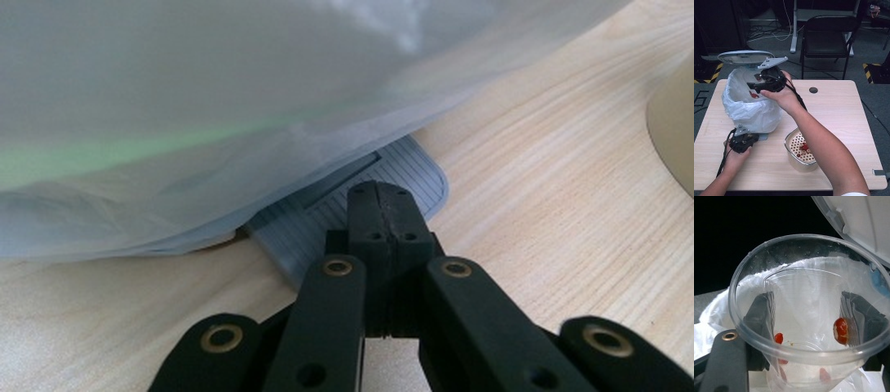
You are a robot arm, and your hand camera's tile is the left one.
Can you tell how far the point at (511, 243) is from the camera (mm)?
133 mm

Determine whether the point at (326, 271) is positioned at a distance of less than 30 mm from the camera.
no

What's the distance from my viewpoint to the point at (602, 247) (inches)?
5.4 in

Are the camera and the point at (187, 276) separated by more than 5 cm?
yes

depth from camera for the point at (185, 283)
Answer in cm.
11.2 cm

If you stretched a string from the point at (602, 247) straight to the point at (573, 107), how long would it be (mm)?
81 mm

